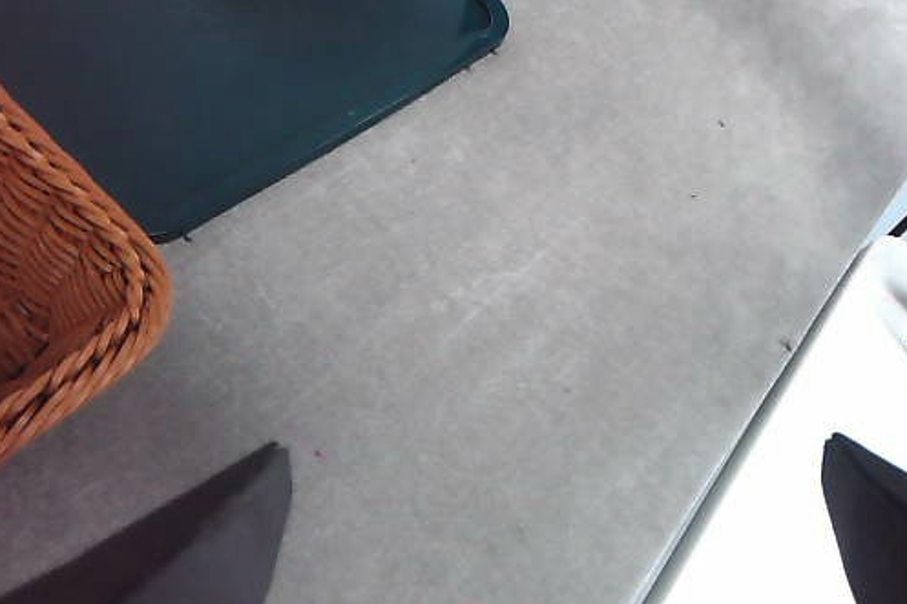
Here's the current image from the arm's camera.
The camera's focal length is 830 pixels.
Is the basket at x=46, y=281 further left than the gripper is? yes
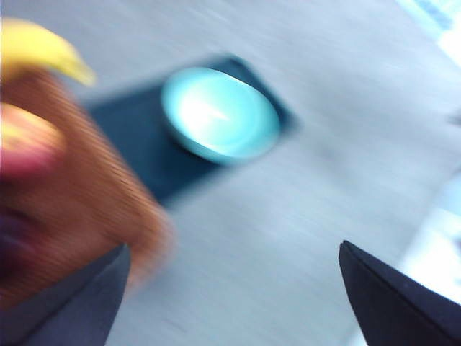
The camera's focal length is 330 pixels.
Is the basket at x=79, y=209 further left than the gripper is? yes
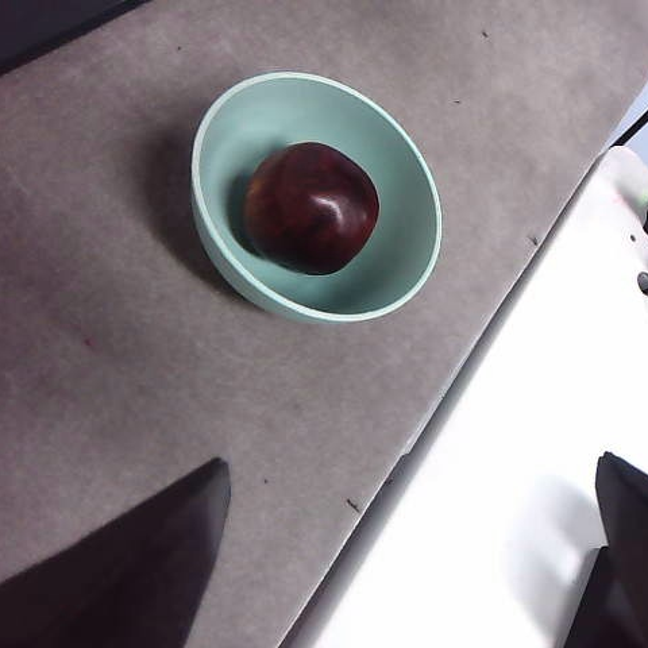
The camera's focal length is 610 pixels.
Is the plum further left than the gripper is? yes
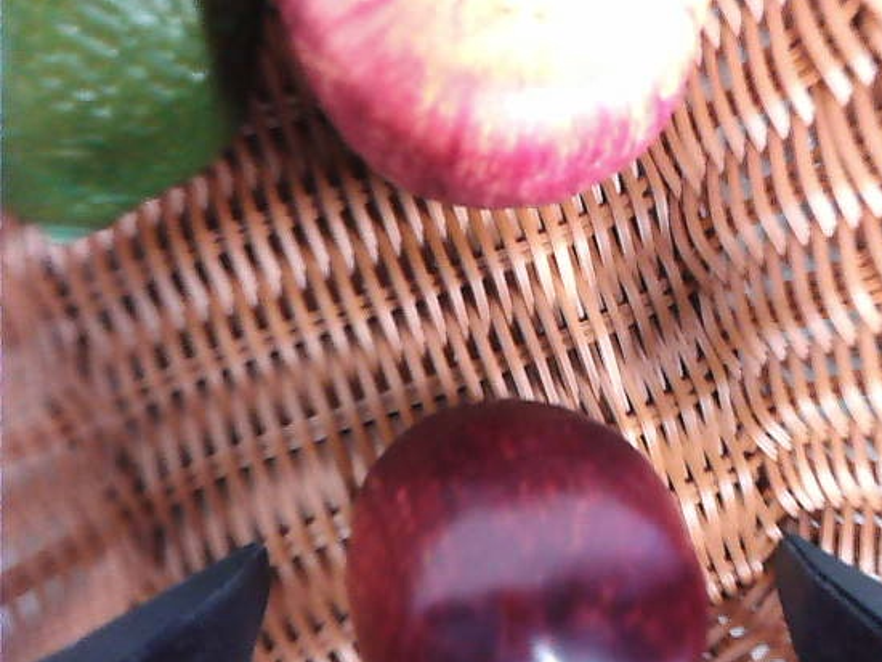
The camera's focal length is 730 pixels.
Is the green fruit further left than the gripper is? yes
